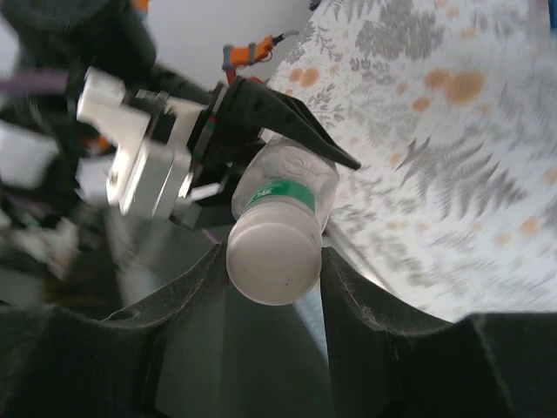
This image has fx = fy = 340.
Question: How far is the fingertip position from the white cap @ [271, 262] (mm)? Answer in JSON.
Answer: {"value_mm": 12}

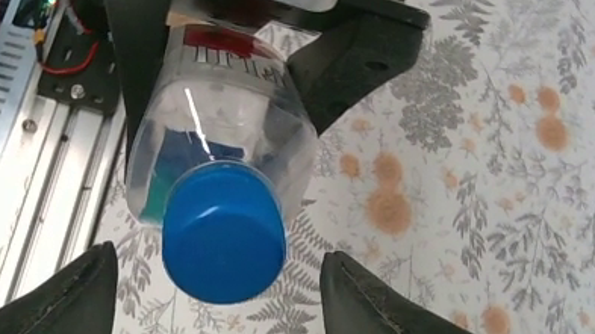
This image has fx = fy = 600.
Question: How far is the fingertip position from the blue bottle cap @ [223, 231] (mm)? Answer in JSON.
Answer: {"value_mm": 15}

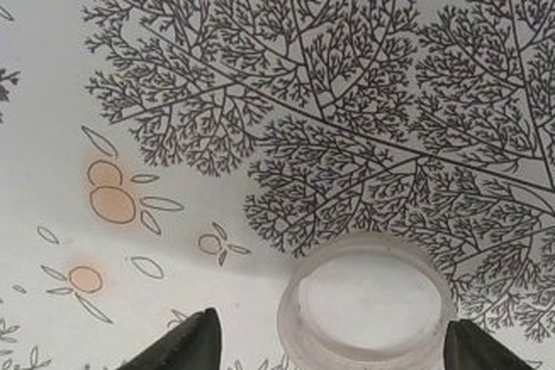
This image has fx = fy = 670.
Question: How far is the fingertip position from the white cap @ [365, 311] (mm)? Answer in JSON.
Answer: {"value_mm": 18}

